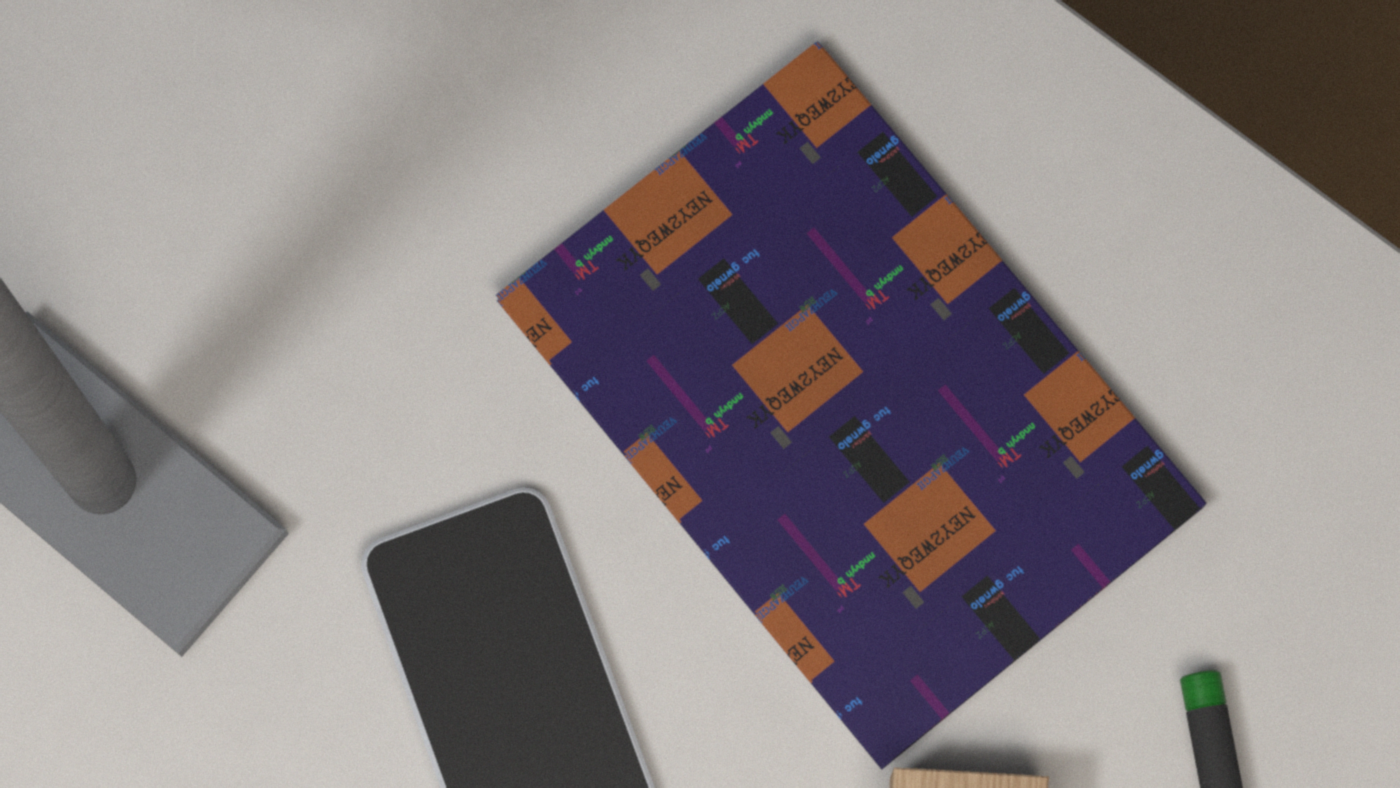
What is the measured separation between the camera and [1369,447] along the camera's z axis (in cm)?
172.4

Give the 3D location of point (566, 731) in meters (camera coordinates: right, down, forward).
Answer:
(-0.049, 0.123, 1.697)

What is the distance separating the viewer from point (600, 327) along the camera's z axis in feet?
5.647

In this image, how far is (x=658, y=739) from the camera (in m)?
1.704

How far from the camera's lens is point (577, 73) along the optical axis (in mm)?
1750

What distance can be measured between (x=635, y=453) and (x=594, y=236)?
83 mm

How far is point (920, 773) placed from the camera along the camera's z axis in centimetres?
166.5

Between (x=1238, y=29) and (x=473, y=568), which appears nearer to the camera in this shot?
(x=473, y=568)

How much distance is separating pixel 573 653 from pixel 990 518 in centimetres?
16.0

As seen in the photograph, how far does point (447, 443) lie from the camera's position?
1.725m

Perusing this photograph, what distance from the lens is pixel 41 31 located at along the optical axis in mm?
1753

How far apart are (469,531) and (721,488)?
9.4 centimetres

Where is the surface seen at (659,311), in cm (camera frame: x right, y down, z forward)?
(-1.5, -3.0, 172.2)

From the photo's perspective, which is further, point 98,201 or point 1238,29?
point 1238,29

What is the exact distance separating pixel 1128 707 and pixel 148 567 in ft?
1.186

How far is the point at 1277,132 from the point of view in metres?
2.687

